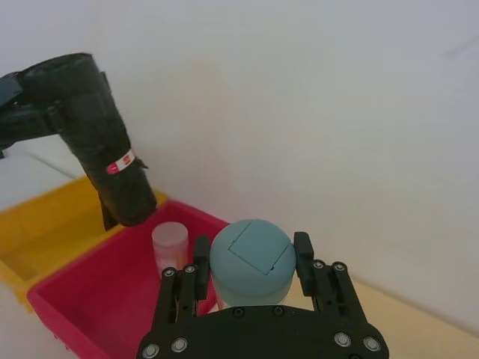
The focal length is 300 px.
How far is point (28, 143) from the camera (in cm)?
70.5
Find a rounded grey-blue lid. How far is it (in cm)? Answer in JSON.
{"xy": [251, 262], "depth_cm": 15.3}
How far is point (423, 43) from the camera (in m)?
0.248
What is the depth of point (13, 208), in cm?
44.9
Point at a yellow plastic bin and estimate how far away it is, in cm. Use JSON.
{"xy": [41, 231], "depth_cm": 49.3}
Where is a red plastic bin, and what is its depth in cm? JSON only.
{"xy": [74, 299], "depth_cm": 37.7}
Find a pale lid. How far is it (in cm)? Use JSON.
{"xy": [168, 243], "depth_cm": 39.1}
